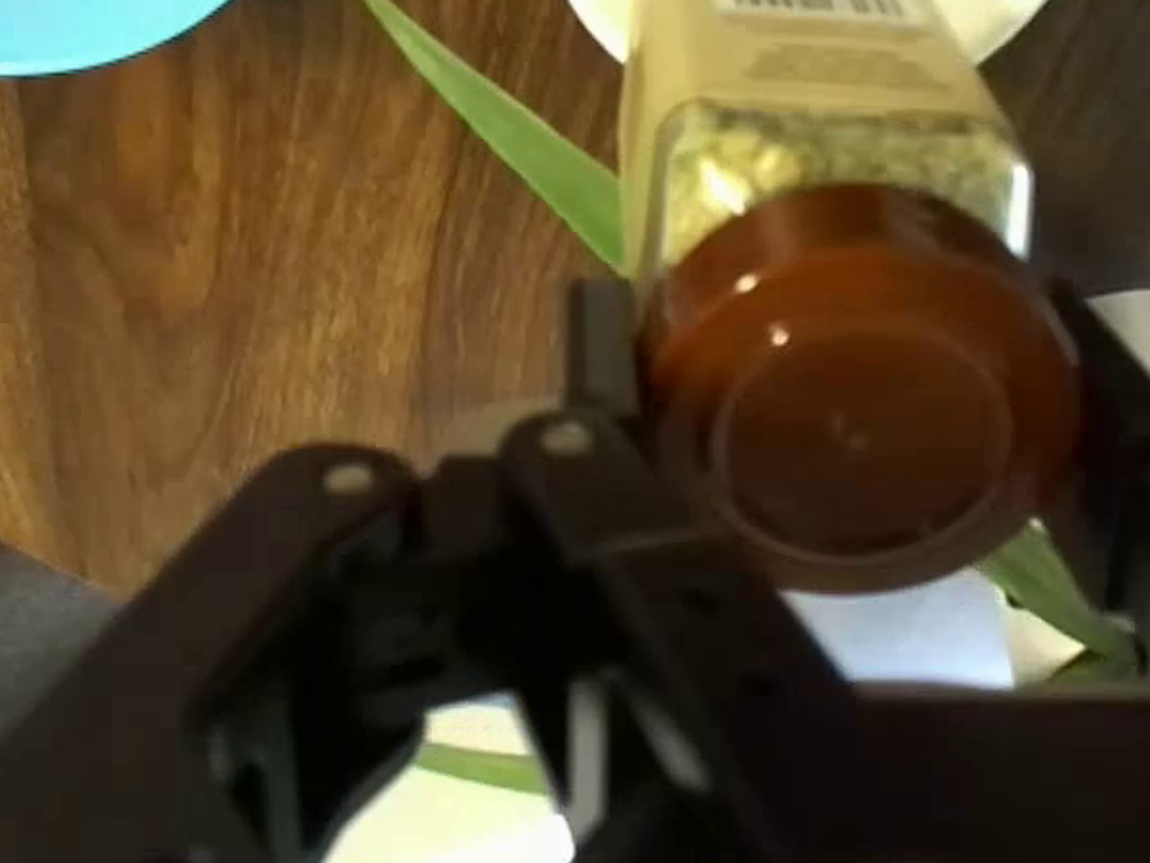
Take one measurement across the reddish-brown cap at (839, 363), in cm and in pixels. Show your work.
True span ≈ 4.3 cm
Opposite edges: (722, 226), (995, 545)
Span in pixels = √((995 − 722)² + (545 − 226)²) = 420 px
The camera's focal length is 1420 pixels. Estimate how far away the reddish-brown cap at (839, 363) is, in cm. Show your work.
Depth = focal length × true span ÷ span in pixels = 1420 × 4.3 ÷ 420 = 14.5 cm
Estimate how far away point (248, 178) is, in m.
0.433
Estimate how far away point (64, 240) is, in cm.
45.5
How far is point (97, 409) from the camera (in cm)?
51.0
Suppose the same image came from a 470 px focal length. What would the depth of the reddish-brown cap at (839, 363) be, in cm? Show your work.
Depth = focal length × true span ÷ span in pixels = 470 × 4.3 ÷ 420 = 4.8 cm
